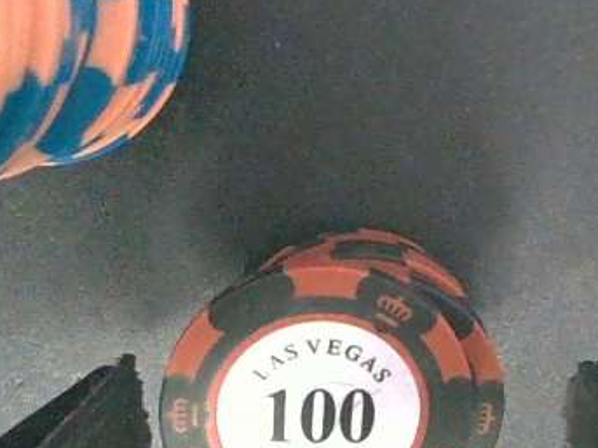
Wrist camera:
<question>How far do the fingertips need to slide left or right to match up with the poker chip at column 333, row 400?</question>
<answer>left 0.3 centimetres</answer>
